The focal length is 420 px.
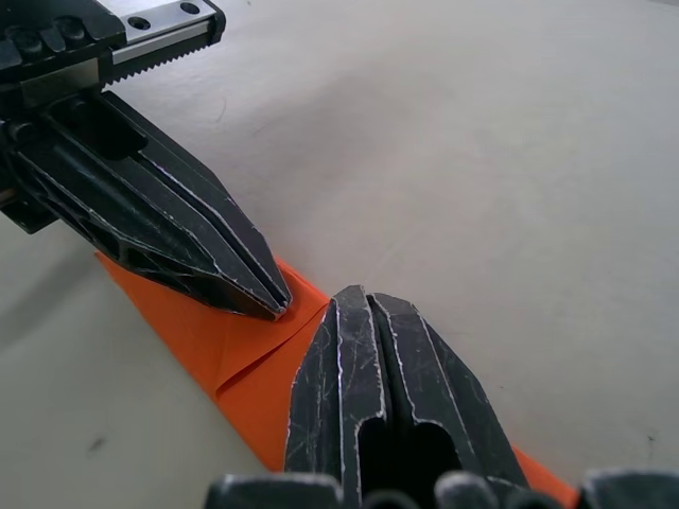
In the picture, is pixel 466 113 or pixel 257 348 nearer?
pixel 257 348

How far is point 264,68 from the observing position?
0.699ft

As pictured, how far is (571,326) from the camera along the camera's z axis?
0.115 meters

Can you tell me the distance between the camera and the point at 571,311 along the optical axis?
11.7cm

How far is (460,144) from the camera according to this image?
0.548 ft

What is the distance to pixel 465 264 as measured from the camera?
0.129 m

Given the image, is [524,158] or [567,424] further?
[524,158]

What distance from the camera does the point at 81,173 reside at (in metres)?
0.101

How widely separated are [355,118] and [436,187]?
0.054 metres

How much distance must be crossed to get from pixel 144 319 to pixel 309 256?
5.3cm

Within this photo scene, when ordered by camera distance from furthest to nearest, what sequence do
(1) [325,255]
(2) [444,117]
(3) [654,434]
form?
(2) [444,117]
(1) [325,255]
(3) [654,434]

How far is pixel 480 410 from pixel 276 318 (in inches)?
2.28

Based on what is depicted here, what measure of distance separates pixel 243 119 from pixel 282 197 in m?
0.057

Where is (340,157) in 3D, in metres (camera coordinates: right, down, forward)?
(0.000, -0.037, 0.165)

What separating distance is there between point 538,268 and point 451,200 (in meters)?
0.038

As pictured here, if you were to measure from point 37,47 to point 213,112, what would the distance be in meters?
0.098

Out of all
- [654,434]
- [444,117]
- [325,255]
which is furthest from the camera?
[444,117]

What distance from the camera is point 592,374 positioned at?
0.348 ft

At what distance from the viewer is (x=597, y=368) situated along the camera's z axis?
0.107 m

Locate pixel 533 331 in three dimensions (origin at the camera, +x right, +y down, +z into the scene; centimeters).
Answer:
(5.3, 2.2, 11.4)

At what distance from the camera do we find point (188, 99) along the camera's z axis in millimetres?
200

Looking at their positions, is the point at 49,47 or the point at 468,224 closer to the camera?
the point at 49,47

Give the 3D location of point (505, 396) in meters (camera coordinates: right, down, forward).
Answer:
(0.041, 0.036, 0.103)
